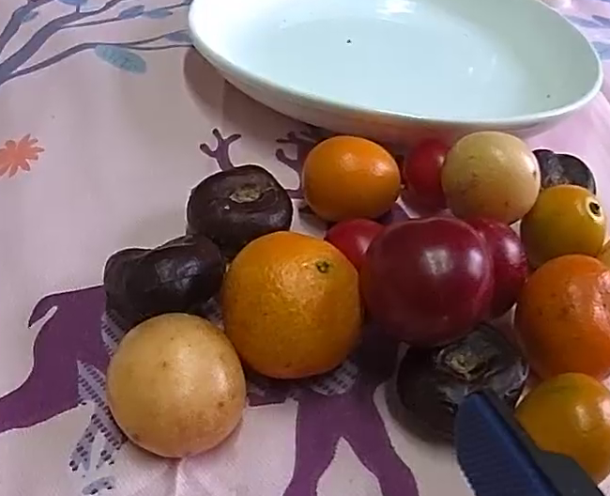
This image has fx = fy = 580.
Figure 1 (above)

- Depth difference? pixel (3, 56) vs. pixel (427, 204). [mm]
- Pixel (3, 56) is 102 mm farther back.
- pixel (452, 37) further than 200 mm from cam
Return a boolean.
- true
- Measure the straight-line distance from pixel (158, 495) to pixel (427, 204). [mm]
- approx 161 mm
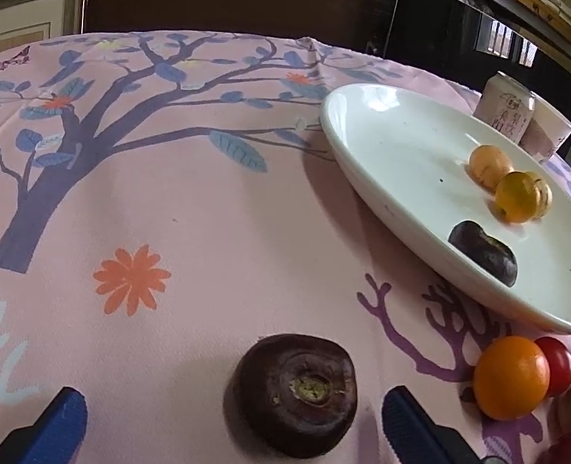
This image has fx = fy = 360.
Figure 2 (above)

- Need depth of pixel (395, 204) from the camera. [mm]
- It's about 154 mm away.
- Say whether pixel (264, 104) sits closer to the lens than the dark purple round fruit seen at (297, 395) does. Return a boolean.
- false
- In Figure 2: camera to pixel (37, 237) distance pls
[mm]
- Pixel (37, 237) sits about 139 mm away.
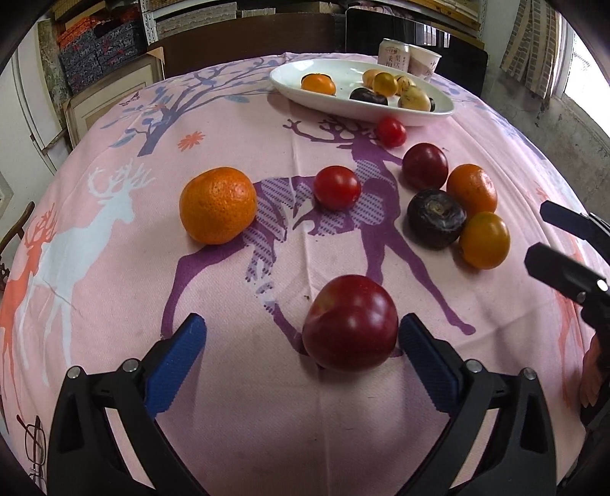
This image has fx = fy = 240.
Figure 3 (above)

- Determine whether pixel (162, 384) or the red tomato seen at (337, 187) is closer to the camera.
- Pixel (162, 384) is the nearer one.
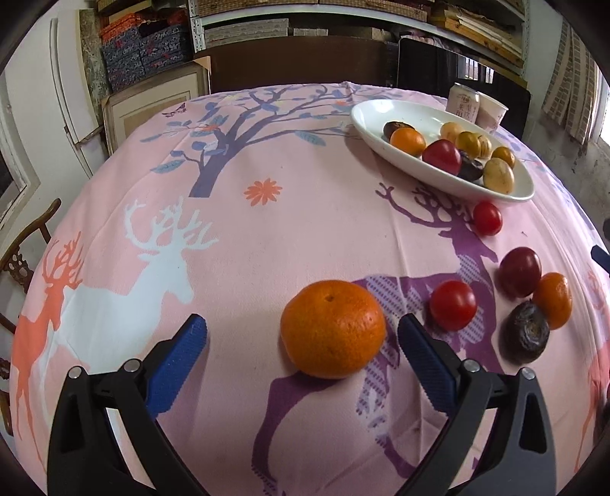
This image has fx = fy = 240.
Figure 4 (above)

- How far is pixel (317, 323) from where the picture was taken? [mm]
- Around 87 mm.
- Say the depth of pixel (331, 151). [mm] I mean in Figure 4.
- Roughly 237 mm.
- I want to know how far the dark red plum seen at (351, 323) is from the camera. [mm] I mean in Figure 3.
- I'd say 78 mm.
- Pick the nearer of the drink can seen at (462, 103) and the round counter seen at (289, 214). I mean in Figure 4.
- That's the round counter.
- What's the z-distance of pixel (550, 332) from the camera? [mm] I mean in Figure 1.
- Roughly 176 mm from the viewpoint.
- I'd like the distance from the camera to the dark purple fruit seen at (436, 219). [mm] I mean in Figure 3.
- Its depth is about 125 mm.
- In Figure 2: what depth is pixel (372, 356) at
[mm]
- That's 135 mm.
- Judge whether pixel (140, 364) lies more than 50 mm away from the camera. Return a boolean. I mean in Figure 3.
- true
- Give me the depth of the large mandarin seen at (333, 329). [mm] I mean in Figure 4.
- 85 mm from the camera.
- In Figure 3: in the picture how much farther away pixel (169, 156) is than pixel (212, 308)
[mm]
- Depth difference is 80 mm.
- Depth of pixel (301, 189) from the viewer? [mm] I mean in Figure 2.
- Roughly 203 mm.
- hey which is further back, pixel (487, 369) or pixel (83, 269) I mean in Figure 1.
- Pixel (83, 269) sits farther back.
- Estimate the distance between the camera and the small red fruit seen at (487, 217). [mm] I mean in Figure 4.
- Maybe 150 mm.
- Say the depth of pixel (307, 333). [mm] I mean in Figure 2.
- Depth: 136 mm.
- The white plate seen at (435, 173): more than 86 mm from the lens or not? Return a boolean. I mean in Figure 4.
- true
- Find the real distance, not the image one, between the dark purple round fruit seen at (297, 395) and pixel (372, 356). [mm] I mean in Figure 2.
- Close to 48 mm.
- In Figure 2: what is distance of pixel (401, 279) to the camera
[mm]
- About 171 mm from the camera.
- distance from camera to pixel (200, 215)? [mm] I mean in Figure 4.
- Close to 182 mm.
